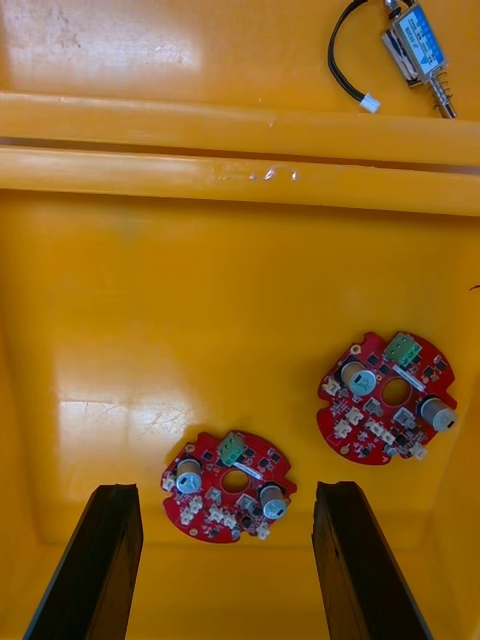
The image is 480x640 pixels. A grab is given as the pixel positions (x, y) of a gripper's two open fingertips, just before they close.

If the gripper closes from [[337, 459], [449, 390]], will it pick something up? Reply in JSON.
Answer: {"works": true}

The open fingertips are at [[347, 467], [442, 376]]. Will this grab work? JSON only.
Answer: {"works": true}

